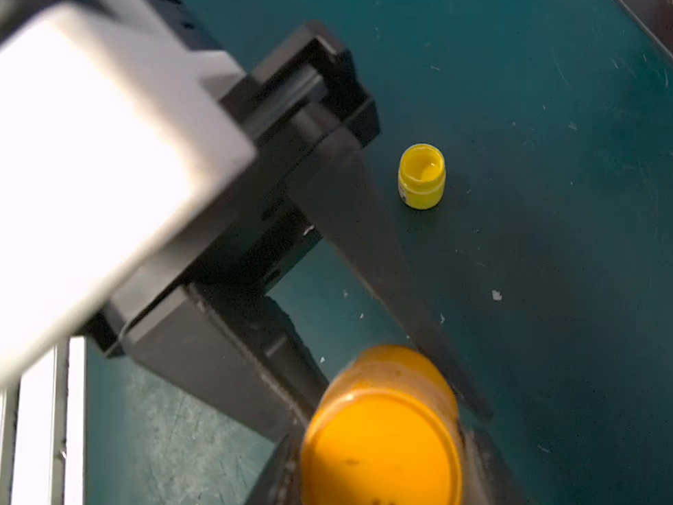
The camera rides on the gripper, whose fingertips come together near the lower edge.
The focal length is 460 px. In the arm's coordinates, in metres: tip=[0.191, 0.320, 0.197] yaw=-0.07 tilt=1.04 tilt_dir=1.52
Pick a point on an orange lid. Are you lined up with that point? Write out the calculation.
Orange lid: at (385, 462)
Spot straight below the gripper: (376, 466)
Error right in the picture ≈ 0.002 m
Error up in the picture ≈ 0.000 m
Picture right, in the arm's axes = (cos(yaw), sin(yaw)) = (cos(-0.07), sin(-0.07)) = (0.998, -0.070)
Picture up, in the arm's axes = (-sin(yaw), cos(yaw)) = (0.070, 0.998)
Move = error right × picture right + error up × picture up = 0.002 × (0.998, -0.070) + 0.000 × (0.070, 0.998) = (0.002, 0.000) m
New position = tip + move = (0.191, 0.320) + (0.002, 0.000) = (0.193, 0.320) m
Distance to move = √(0.002² + 0.000²) = 0.002 m
Lined up (within 0.02 m)? 0.002 < 0.02, so yes
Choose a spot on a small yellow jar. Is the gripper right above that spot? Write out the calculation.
Small yellow jar: at (421, 175)
Spot straight below the gripper: (376, 466)
Error right in the picture ≈ 0.024 m
Error up in the picture ≈ 0.180 m
Picture right, in the arm's axes = (cos(yaw), sin(yaw)) = (cos(-0.07), sin(-0.07)) = (0.998, -0.070)
Picture up, in the arm's axes = (-sin(yaw), cos(yaw)) = (0.070, 0.998)
Move = error right × picture right + error up × picture up = 0.024 × (0.998, -0.070) + 0.180 × (0.070, 0.998) = (0.037, 0.178) m
New position = tip + move = (0.191, 0.320) + (0.037, 0.178) = (0.228, 0.498) m
Distance to move = √(0.037² + 0.178²) = 0.182 m
Lined up (within 0.02 m)? 0.182 ≥ 0.02, so no
